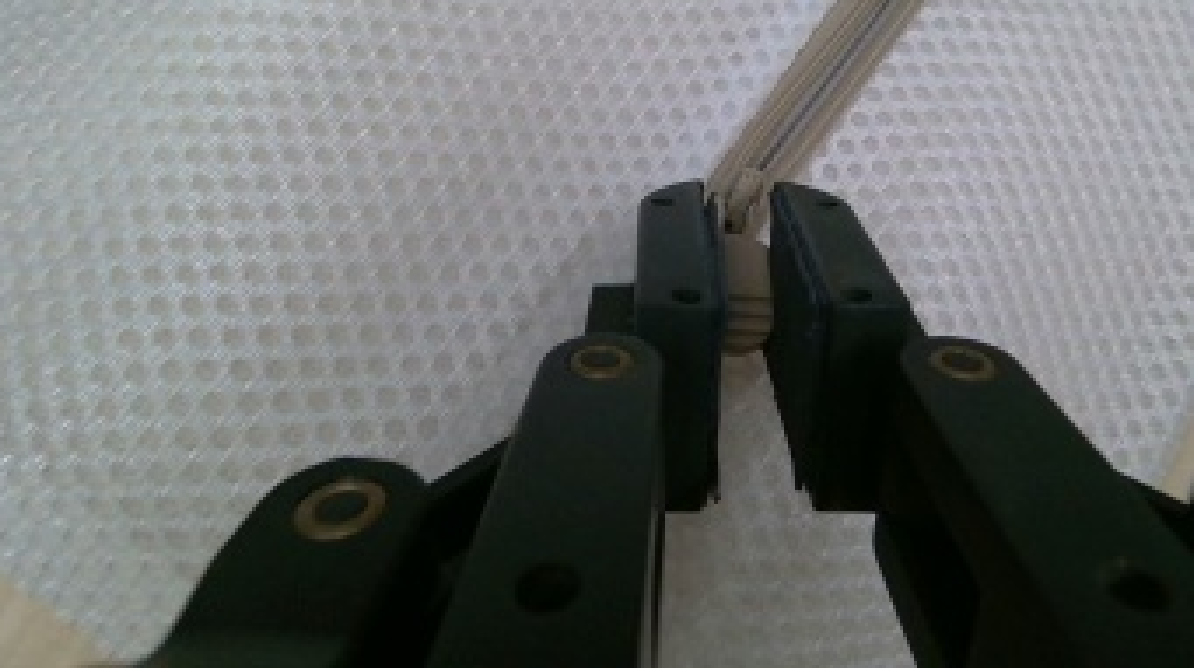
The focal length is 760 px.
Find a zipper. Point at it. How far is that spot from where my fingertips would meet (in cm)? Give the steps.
Where the fingertips would meet: at (754, 262), depth ≈ 11.2 cm
Zipper: at (870, 15), depth ≈ 13.4 cm
Forward = object depth − fingertip depth = 13.4 − 11.2 = 2.2 cm
Right of the fingertips ≈ 2.2 cm
Down from the fingertips ≈ -4.3 cm
Distance = √(forward² + right² + down²) = √(2.2² + 2.2² + (-4.3)²) = 5.3 cm
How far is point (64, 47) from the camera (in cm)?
11.8
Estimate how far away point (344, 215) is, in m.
0.117
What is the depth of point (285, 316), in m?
0.113
